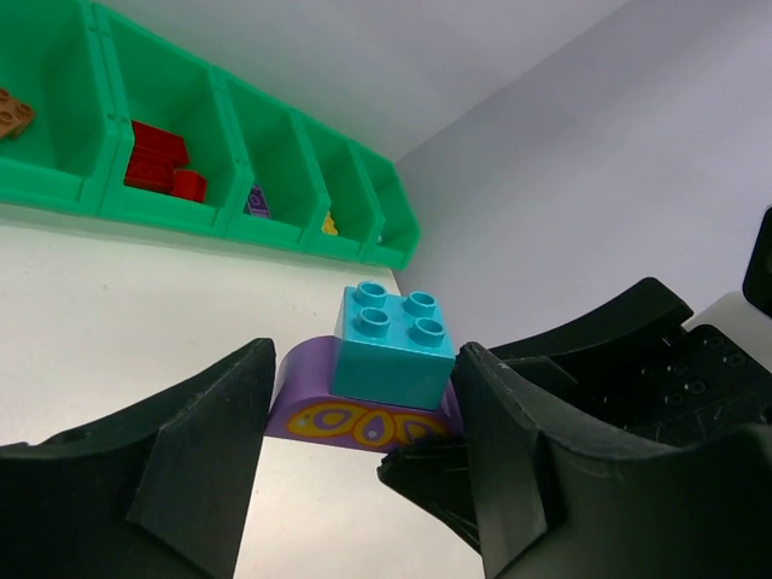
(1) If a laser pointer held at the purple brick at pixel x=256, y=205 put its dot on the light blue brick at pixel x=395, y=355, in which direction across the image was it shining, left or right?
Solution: right
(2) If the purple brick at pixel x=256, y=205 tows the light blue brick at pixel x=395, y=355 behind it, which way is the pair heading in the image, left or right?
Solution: left
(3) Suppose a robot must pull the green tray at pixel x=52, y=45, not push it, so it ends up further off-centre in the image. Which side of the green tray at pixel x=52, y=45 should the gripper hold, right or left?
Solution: left
